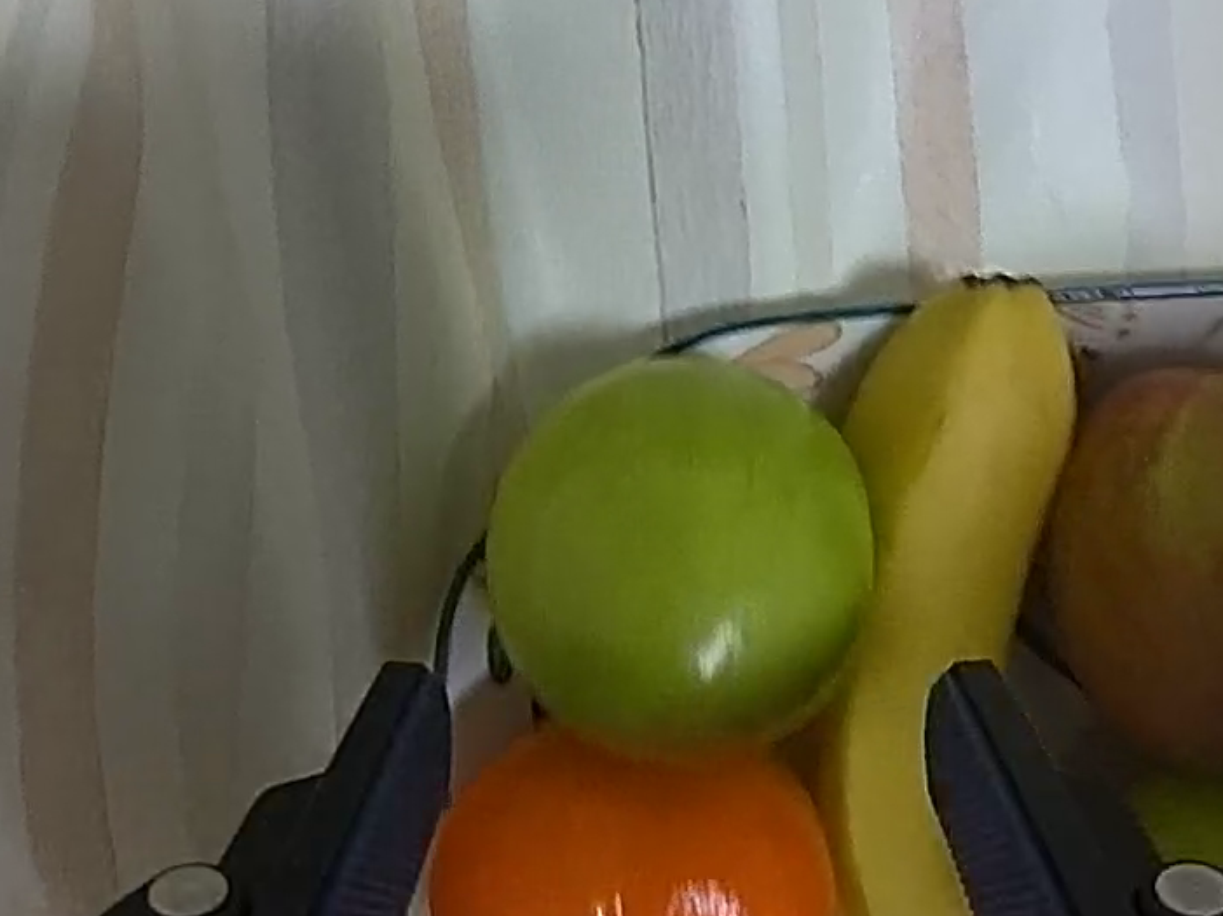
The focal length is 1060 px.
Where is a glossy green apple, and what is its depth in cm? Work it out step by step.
Position in the image: (684, 546)
Endpoints: (664, 356), (693, 749)
Size in the image = sqrt((693 - 664)**2 + (749 - 356)**2) = 394 px
Physical size ~ 5.1 cm
Distance = focal length * physical size / size in the image = 1060 * 5.1 / 394 = 13.7 cm
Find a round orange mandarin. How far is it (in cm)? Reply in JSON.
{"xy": [632, 904], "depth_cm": 13.7}
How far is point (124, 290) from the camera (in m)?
0.155
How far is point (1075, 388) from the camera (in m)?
0.160
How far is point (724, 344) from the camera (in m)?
0.163
